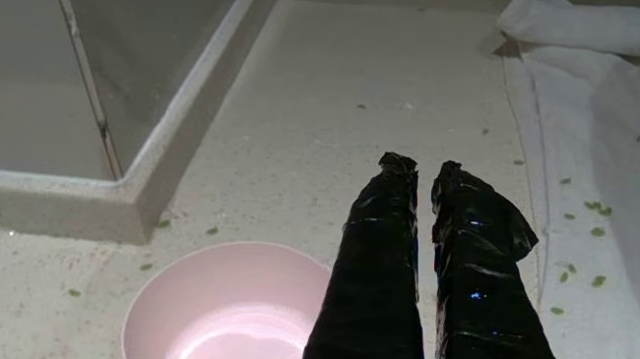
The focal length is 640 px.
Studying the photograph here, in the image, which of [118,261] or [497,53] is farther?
[497,53]

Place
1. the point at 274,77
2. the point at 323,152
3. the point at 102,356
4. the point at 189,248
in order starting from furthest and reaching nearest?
the point at 274,77
the point at 323,152
the point at 189,248
the point at 102,356

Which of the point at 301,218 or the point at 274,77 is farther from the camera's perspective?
the point at 274,77

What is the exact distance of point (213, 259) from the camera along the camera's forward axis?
0.379 m

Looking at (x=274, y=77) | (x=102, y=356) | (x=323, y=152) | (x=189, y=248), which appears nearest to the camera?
(x=102, y=356)

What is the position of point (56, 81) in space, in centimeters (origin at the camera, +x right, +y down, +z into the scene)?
(-15.1, -5.6, 38.7)

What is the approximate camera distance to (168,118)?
1.605 feet

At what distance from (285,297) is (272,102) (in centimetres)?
24.8

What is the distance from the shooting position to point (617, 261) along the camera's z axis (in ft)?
1.368

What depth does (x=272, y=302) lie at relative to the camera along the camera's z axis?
38.4 centimetres

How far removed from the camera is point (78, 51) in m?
0.374

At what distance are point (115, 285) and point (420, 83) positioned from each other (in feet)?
1.094

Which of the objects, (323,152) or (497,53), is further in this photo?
(497,53)

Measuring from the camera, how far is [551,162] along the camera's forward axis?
503 millimetres

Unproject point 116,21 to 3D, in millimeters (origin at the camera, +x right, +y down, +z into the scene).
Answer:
(-123, -95, 411)

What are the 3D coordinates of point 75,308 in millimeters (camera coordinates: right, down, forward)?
(-150, 80, 402)

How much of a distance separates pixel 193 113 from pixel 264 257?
0.179 meters

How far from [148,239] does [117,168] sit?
52 mm

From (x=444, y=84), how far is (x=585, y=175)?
0.169m

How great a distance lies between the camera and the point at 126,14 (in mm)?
423

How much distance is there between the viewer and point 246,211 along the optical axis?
47.0 centimetres

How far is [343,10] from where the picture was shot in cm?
73.0

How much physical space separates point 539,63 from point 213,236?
0.362 m
